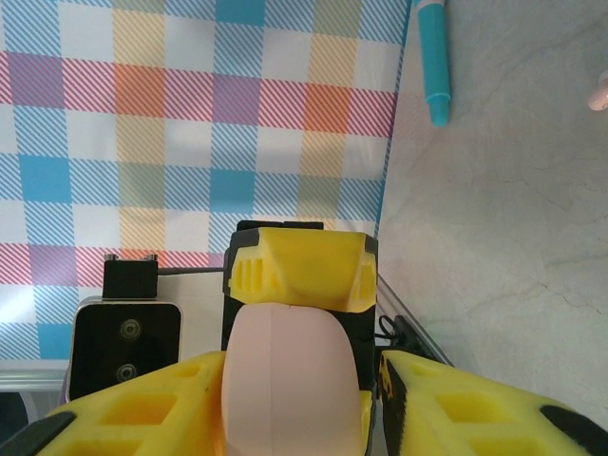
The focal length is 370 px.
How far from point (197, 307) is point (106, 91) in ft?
2.117

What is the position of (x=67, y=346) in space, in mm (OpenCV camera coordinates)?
(-498, 252, 795)

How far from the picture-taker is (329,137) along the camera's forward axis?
2.425ft

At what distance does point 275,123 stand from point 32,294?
23.79 inches

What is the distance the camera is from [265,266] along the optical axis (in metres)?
0.107

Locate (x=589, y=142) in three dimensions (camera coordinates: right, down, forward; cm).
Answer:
(22.4, -6.8, 28.6)

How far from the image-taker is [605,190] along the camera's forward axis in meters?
0.271

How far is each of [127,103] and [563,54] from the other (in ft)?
2.156

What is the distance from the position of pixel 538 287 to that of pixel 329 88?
20.68 inches

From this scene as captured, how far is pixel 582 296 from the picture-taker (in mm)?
285

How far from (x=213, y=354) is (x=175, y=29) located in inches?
28.18

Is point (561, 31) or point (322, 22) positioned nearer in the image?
point (561, 31)

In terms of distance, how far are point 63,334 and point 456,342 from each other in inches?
30.53

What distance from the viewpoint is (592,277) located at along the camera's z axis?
27.8 cm

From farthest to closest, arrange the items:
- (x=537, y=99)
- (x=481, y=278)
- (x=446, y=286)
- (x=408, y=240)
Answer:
(x=408, y=240)
(x=446, y=286)
(x=481, y=278)
(x=537, y=99)

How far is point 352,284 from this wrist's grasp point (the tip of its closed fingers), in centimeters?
2.5

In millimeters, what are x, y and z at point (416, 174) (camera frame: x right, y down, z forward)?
(184, -87, 587)

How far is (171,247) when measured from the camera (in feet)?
2.500

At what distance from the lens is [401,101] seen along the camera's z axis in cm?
66.4

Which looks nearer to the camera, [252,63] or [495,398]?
[495,398]

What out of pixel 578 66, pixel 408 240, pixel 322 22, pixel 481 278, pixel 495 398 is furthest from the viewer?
pixel 322 22

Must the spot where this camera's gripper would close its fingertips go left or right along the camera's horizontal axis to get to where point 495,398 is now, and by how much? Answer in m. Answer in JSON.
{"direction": "right", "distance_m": 0.034}

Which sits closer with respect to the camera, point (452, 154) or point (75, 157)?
point (452, 154)

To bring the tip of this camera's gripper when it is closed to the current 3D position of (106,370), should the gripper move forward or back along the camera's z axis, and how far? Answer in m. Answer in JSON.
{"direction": "forward", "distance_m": 0.055}

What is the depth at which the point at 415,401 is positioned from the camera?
66 mm

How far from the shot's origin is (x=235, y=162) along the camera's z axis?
28.78 inches

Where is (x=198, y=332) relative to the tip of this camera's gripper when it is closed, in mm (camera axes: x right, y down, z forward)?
(-49, 14, 83)
